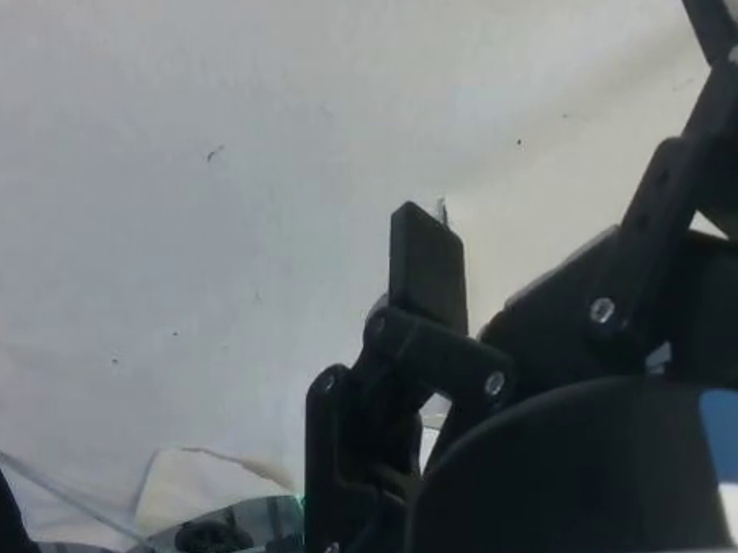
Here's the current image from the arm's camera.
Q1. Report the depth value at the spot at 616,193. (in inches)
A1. 26.0 inches

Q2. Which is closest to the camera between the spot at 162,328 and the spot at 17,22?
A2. the spot at 17,22

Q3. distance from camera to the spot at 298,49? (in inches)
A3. 23.7 inches

